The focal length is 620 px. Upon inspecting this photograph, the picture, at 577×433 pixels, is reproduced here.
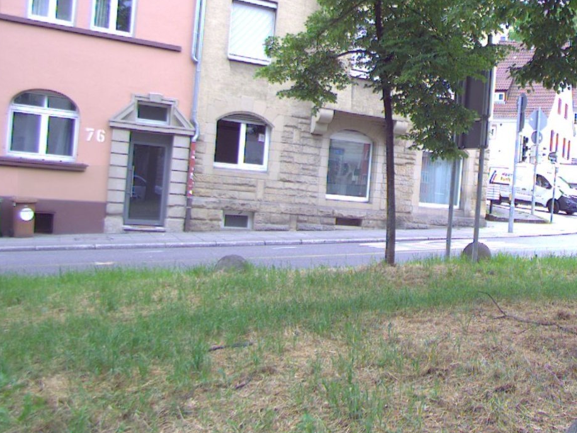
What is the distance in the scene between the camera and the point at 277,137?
724 inches

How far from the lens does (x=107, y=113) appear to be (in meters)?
16.9

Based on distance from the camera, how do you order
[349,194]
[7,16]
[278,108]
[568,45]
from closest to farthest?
1. [568,45]
2. [7,16]
3. [278,108]
4. [349,194]

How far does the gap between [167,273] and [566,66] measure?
14.4 feet

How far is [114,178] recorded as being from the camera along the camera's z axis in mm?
17318

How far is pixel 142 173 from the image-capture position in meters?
17.6

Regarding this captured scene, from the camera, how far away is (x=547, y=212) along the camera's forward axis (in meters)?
27.0

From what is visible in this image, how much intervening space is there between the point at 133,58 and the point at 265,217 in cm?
534

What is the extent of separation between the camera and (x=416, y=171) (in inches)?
818

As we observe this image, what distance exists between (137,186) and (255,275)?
1234 cm

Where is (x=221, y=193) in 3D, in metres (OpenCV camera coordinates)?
(-1.78, -0.63, 17.96)

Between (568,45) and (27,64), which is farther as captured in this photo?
(27,64)

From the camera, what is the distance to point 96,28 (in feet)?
55.0

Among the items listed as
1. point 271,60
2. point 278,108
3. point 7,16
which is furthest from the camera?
point 278,108

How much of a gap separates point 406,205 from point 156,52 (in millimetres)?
8610

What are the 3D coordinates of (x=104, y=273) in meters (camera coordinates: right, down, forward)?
(-1.68, 0.52, 6.34)

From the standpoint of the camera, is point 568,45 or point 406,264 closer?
point 568,45

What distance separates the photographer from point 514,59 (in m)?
5.89

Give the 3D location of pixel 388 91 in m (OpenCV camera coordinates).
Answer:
(1.45, -1.74, 8.81)

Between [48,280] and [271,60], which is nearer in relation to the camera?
[48,280]

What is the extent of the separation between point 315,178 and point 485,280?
13147 mm

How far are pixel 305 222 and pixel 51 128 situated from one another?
6991mm

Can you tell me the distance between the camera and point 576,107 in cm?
5878
